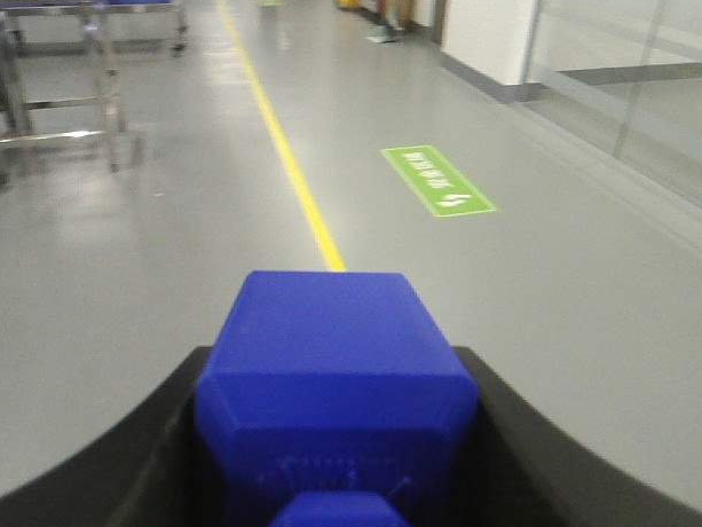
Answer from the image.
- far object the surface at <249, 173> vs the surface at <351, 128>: the surface at <351, 128>
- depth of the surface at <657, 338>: 1.66 m
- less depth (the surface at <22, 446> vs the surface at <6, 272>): the surface at <22, 446>
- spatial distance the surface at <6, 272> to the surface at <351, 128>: 1.82 m
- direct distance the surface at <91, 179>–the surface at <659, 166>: 2.52 m
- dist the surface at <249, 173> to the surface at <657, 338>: 1.73 m
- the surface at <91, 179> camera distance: 2.48 m
